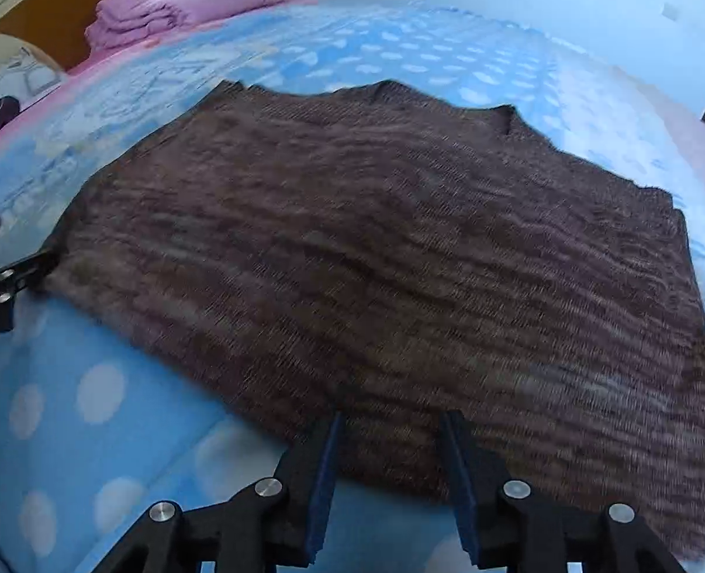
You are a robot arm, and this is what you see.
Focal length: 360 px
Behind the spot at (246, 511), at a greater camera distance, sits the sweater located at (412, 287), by 0.082 m.
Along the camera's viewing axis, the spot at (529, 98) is 0.320 m out.
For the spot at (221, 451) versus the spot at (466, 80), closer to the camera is the spot at (221, 451).
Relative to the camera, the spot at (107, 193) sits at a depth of 0.210 m.
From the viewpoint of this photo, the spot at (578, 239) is 0.167 m away.
